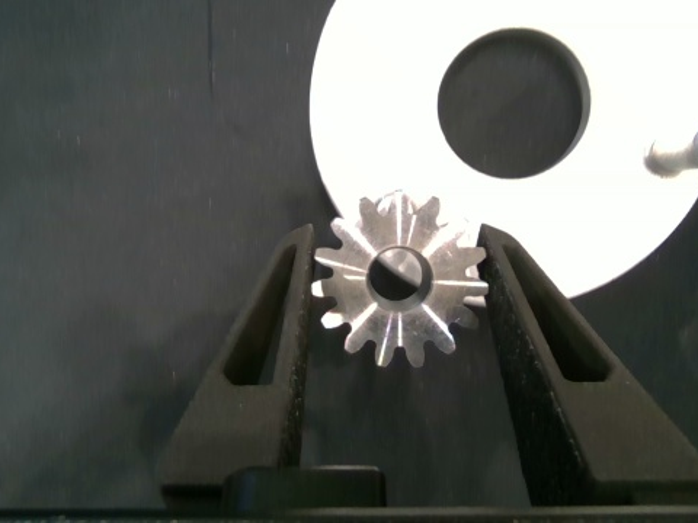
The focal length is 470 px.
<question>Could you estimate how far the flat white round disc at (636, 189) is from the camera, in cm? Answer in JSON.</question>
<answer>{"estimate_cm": 15.5}</answer>
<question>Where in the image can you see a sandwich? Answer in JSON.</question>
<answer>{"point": null}</answer>
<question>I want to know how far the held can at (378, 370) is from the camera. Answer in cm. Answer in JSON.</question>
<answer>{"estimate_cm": null}</answer>
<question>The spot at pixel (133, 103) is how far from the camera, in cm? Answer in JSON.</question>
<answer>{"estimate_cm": 17.8}</answer>
